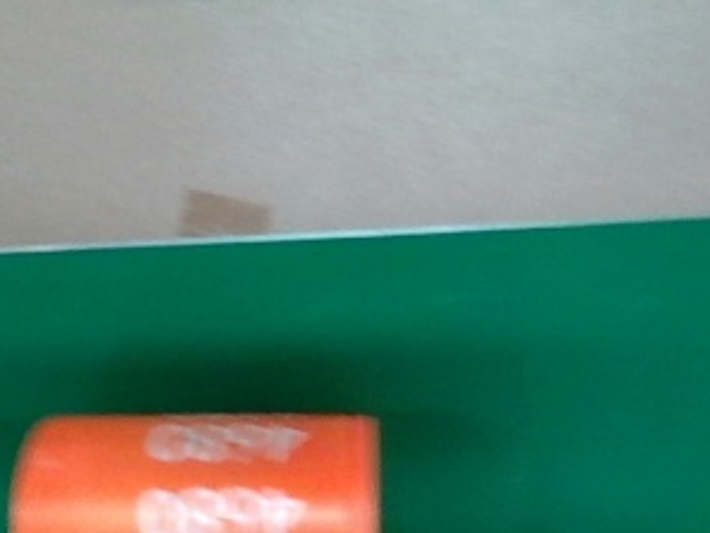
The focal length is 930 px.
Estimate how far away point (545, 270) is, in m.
0.231
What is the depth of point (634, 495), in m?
0.235
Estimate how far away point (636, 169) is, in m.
0.295
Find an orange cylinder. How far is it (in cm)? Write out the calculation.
Location: (200, 512)
Endpoints: (10, 513), (377, 513)
Span in the image = 377 − 10 = 367 px
True span ≈ 7.1 cm
Distance = focal length × true span ÷ span in the image = 930 × 7.1 ÷ 367 = 18.0 cm
